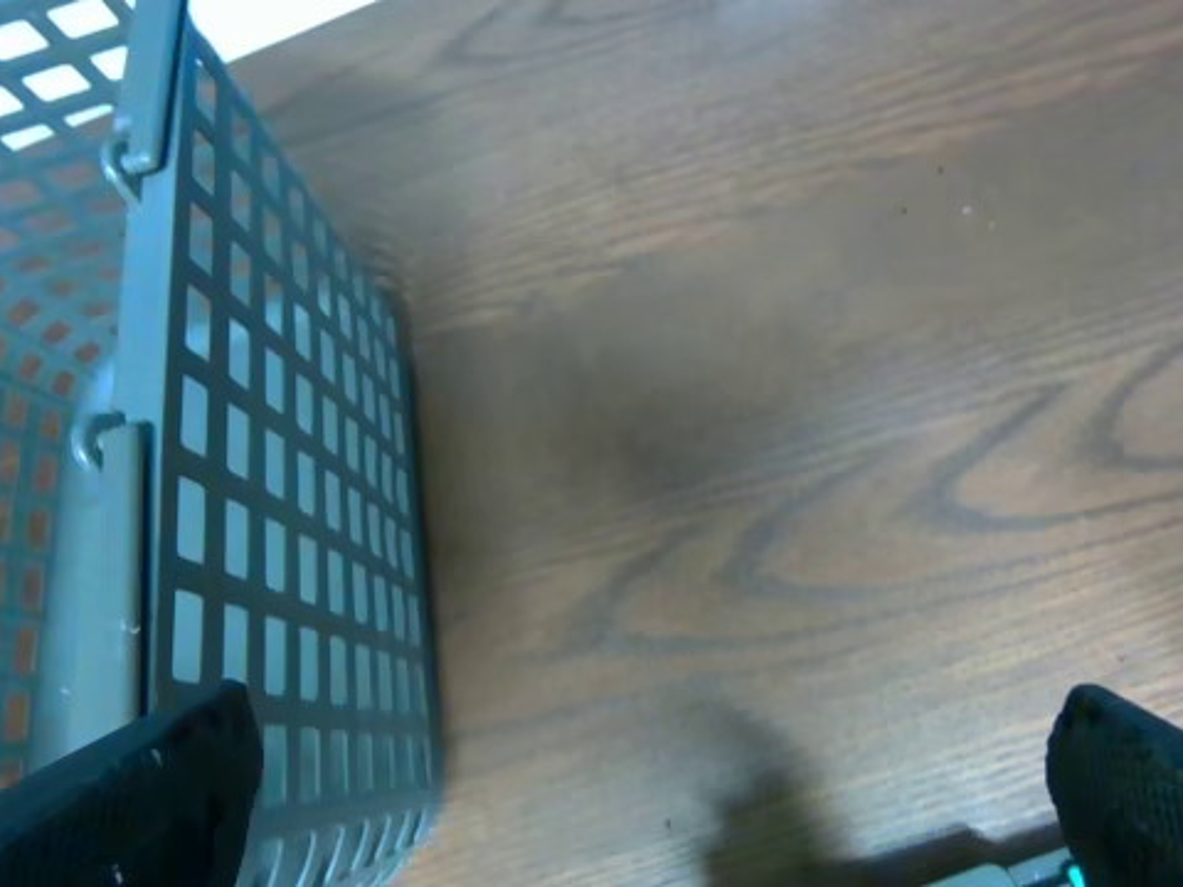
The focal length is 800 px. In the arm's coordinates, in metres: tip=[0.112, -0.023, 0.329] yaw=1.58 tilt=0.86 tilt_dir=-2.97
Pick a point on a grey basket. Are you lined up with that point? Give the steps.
Grey basket: pixel (126, 316)
Going straight down, the gripper lands at: (768, 760)
Offset right in the picture ≈ -0.170 m
Offset up in the picture ≈ 0.115 m
Picture right, in the arm's axes = (cos(yaw), sin(yaw)) = (cos(1.58), sin(1.58)) = (-0.009, 1.000)
Picture up, in the arm's axes = (-sin(yaw), cos(yaw)) = (-1.000, -0.009)
Move = offset right × picture right + offset up × picture up = -0.170 × (-0.009, 1.000) + 0.115 × (-1.000, -0.009) = (-0.113, -0.171) m
Target = tip + move = (0.112, -0.023) + (-0.113, -0.171) = (-0.001, -0.194) m
Length of the move = √((-0.113)² + (-0.171)²) = 0.205 m
Lined up (within 0.02 m)? 0.205 ≥ 0.02, so no
